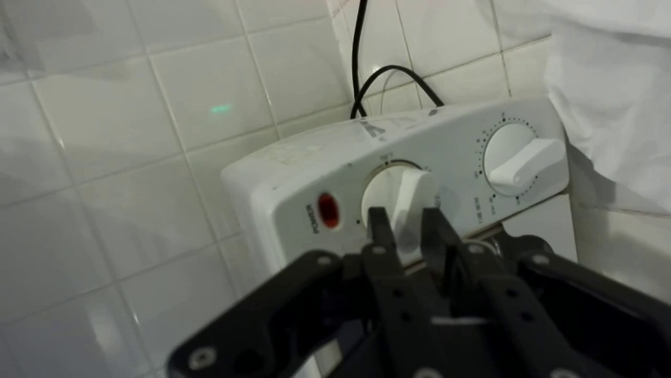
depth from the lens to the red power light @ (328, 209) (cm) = 17.6
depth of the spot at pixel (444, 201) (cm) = 19.8
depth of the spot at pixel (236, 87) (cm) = 46.6
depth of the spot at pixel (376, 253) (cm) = 12.5
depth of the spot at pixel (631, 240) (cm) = 22.8
